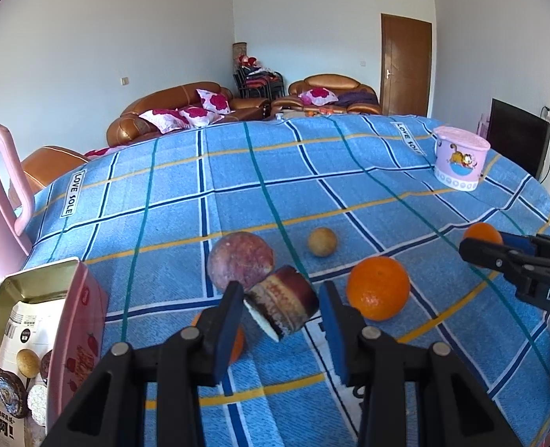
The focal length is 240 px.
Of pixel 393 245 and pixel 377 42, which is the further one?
pixel 377 42

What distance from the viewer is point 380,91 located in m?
3.370

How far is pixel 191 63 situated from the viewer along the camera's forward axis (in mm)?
2764

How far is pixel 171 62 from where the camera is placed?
7.964 feet

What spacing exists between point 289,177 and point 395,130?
263mm

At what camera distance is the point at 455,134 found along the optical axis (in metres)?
0.290

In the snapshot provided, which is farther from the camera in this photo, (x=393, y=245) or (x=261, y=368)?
(x=393, y=245)

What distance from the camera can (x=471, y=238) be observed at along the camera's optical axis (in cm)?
13.2

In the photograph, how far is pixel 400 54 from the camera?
2.869m

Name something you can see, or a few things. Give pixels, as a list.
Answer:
- open pink tin (32, 336)

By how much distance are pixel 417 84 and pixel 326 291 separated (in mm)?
4515

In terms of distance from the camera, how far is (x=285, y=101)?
3074mm

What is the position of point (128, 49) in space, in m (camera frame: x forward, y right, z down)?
(1.775, -1.646, -1.942)

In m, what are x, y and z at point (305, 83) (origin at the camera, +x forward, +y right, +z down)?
(3.302, 0.469, -2.194)

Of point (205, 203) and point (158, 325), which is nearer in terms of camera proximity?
point (158, 325)

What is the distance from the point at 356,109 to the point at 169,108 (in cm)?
230.8

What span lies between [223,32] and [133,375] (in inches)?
183.30

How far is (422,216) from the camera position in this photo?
0.244 m
